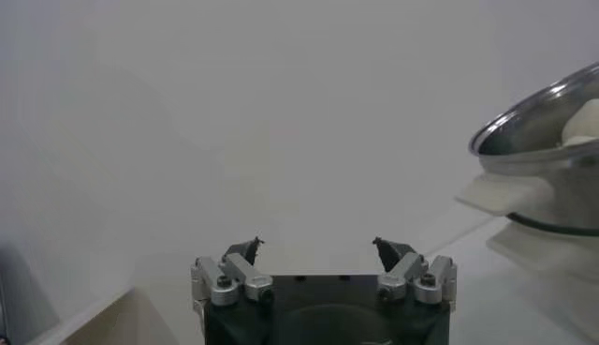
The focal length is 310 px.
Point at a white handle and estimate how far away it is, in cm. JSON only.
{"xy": [500, 194], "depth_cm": 26.4}
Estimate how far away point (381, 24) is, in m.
0.564
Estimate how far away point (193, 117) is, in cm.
59.3
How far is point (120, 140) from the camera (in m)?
0.602
